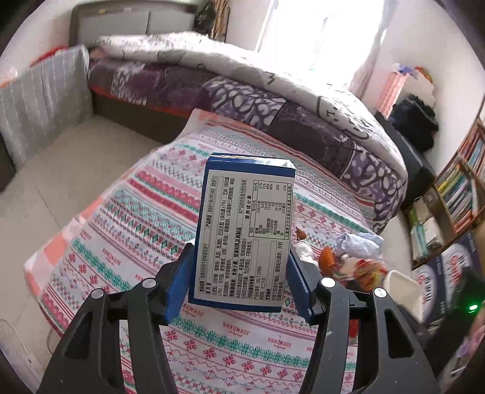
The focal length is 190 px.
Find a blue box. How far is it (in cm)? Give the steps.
Location: (242, 233)
Opposite edges: (197, 226), (289, 238)
Size in pixels = √((289 − 197)² + (238 − 226)²) = 93 px
Real size ≈ 5.4 cm
Depth = focal length × real size ÷ size in pixels = 190 × 5.4 ÷ 93 = 11.0 cm
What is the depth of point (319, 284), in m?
0.073
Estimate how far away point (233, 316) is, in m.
0.226
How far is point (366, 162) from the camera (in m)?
0.475
